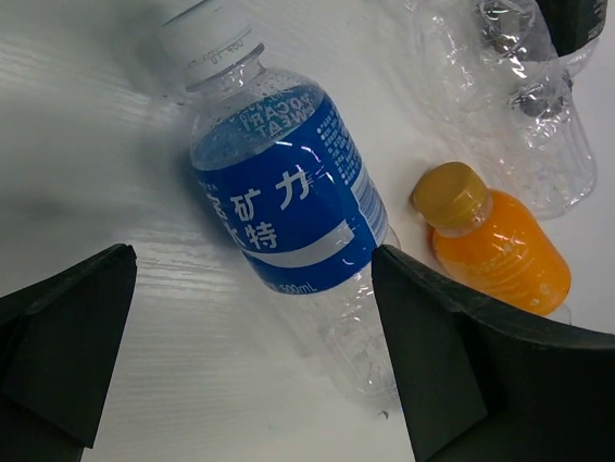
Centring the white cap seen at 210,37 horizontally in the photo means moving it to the right.
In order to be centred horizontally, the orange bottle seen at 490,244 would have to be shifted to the left.
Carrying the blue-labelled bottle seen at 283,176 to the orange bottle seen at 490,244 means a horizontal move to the right in the frame.
